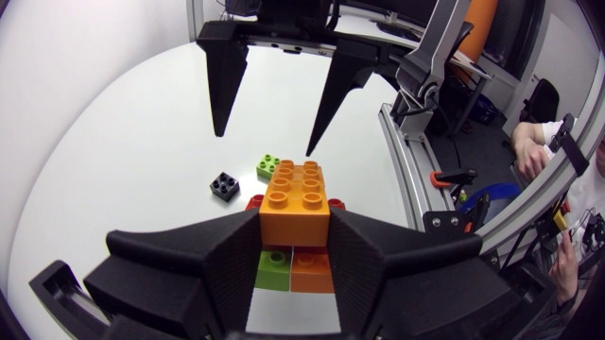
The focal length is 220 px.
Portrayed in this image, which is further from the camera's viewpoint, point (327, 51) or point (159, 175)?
point (159, 175)

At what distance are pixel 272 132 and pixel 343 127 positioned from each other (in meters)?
0.144

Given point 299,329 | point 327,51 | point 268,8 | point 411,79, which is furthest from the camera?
point 411,79

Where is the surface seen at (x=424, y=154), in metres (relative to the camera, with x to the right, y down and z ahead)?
(0.243, 0.001, 0.341)

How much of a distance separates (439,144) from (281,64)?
161.0 cm

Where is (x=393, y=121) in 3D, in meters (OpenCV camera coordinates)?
(0.204, -0.065, 0.396)

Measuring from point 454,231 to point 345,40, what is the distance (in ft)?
0.950

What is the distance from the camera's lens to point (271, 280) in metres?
0.098

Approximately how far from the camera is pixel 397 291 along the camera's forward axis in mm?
31

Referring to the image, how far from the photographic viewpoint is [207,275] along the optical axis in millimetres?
39

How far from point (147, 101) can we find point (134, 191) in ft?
0.935

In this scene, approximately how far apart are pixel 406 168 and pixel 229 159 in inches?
11.73

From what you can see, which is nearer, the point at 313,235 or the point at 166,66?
the point at 313,235

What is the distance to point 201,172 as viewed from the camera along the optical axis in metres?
0.329

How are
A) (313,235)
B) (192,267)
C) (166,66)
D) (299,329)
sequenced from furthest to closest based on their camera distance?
(166,66), (299,329), (313,235), (192,267)

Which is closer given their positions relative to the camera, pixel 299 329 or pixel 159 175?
pixel 299 329

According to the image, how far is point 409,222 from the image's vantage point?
285mm

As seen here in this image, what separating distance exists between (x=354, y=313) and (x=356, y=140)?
0.383 metres

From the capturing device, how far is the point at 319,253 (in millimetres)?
104

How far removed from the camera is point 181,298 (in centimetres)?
3.0

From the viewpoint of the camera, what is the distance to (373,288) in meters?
0.038

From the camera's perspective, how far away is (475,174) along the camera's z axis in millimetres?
273

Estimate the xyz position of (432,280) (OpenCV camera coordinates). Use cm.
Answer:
(2.9, 2.6, 3.2)
